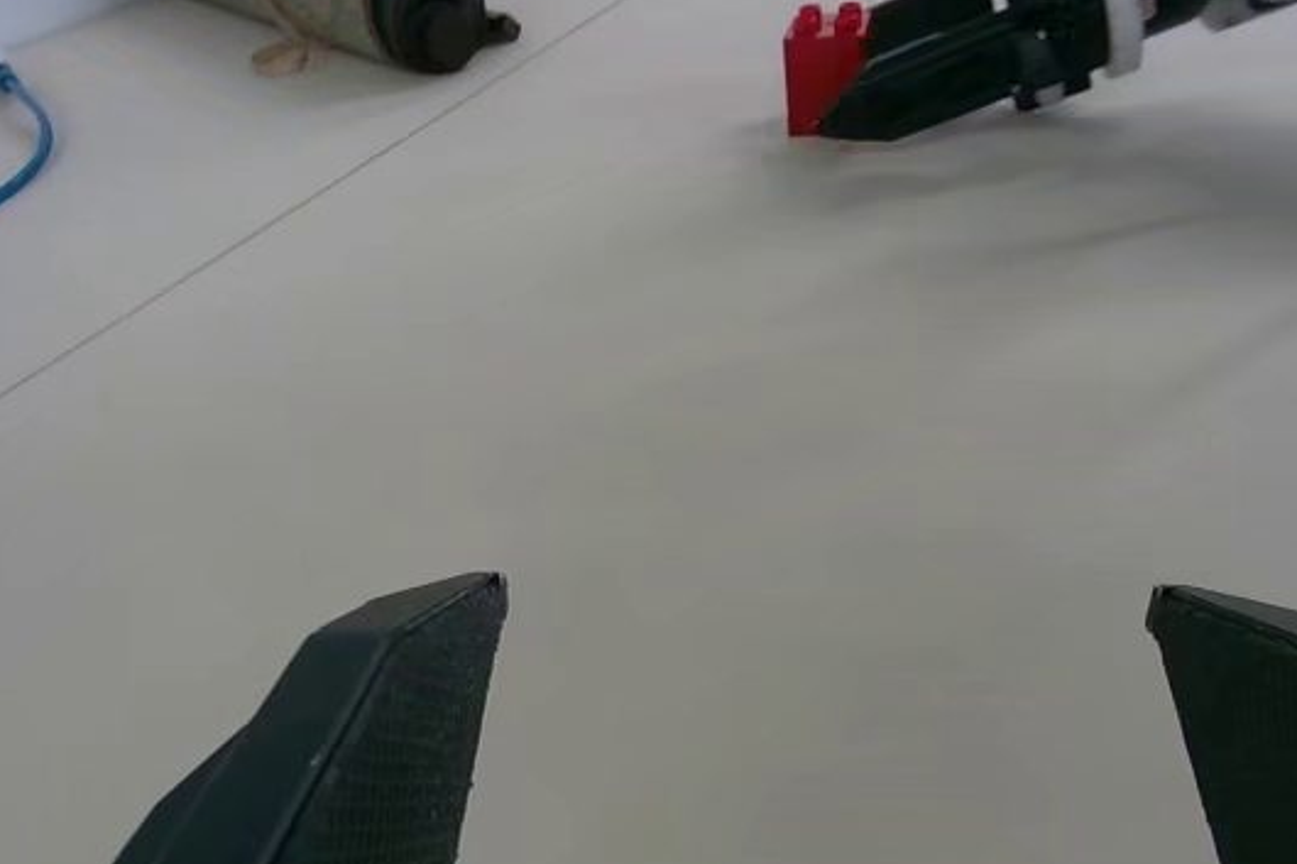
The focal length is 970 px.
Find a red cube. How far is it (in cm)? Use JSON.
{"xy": [825, 67], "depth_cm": 36.5}
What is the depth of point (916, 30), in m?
0.352
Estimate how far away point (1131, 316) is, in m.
0.271
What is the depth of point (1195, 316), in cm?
26.7
